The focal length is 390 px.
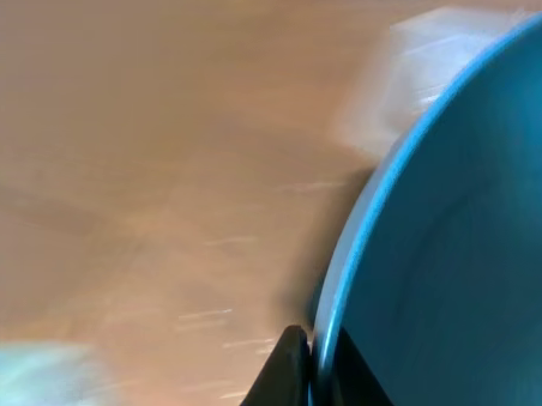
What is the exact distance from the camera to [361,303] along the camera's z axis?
11.4 cm

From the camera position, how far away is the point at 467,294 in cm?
12.3

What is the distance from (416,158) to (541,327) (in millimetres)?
79

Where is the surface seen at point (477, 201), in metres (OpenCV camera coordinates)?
(0.069, 0.000, 0.123)

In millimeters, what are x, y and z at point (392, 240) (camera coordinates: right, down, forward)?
(37, 11, 116)

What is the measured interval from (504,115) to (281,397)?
0.364ft

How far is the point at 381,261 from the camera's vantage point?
115 millimetres

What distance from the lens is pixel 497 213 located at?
12.5 cm

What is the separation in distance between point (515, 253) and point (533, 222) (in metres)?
0.01

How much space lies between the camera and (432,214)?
0.12 m

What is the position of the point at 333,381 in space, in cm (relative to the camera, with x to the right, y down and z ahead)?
(1.1, 3.1, 6.7)

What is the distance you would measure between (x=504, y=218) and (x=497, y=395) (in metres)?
0.06

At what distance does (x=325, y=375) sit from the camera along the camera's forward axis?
70 mm

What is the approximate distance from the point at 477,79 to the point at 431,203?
0.04m

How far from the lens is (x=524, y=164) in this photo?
126mm

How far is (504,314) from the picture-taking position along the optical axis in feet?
0.41

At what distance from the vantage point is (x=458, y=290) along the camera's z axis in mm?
123
